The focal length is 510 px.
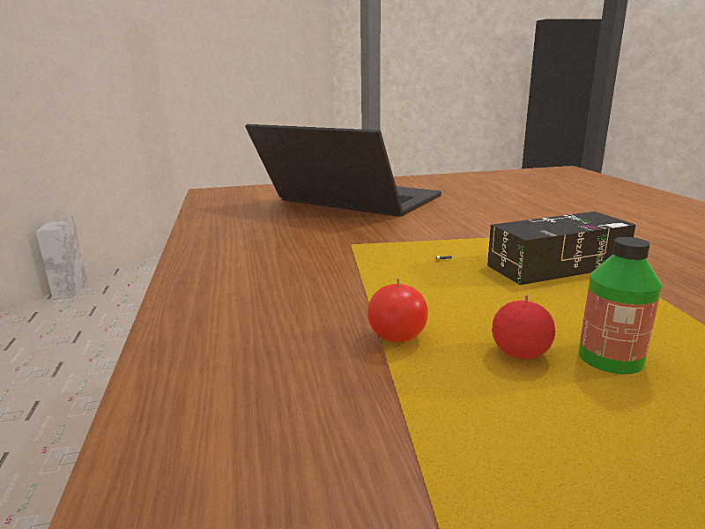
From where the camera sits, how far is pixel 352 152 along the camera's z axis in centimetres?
99.0

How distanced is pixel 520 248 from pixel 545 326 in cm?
21.7

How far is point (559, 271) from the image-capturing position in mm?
727

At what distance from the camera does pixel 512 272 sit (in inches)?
28.52

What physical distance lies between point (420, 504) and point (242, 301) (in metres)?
0.399

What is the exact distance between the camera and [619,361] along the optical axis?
498mm

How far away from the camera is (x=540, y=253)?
70.5cm

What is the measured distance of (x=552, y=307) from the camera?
0.645 meters

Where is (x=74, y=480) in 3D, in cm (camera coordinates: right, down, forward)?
(-21.0, 16.4, 38.5)

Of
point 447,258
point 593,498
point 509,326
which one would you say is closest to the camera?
point 593,498

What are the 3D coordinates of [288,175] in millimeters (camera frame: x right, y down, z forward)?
(-143, -198, 1139)

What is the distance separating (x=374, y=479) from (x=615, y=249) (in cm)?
31.2

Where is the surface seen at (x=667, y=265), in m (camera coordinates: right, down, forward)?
(0.480, 0.002, 0.776)

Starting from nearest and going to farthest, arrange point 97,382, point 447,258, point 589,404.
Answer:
point 589,404 < point 447,258 < point 97,382

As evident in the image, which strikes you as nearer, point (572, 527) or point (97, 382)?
point (572, 527)

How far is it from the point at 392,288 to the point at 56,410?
5.246ft

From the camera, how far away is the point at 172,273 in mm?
783

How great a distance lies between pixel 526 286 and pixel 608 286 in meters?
0.227

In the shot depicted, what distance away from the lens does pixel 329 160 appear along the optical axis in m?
1.039

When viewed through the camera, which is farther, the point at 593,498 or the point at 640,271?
the point at 640,271

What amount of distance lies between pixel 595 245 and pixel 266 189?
33.33 inches

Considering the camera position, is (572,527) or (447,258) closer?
(572,527)

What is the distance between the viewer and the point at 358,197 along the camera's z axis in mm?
1084
